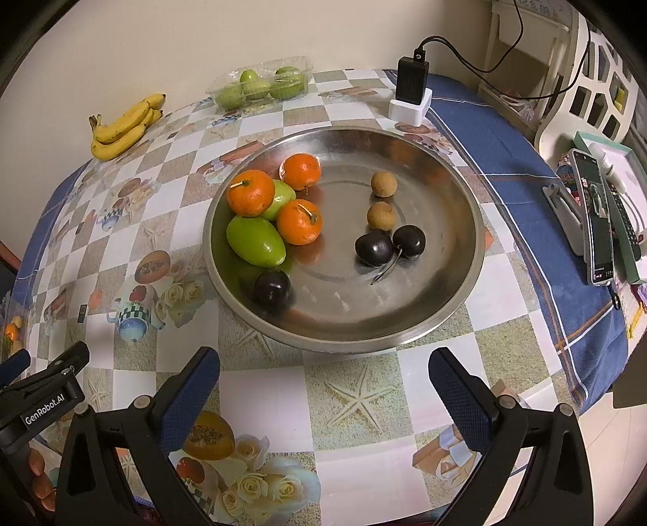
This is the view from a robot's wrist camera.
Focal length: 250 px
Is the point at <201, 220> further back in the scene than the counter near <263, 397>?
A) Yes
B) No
A) Yes
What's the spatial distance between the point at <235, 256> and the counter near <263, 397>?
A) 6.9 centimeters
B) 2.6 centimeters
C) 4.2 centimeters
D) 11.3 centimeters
D) 11.3 centimeters
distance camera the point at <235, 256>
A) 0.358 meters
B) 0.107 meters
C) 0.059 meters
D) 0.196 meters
D) 0.196 meters
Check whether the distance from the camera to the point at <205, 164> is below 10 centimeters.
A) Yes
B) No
B) No
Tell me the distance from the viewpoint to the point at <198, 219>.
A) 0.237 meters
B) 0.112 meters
A) 0.237 meters
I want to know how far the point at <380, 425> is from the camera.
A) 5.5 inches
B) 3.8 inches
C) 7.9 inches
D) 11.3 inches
A) 5.5 inches
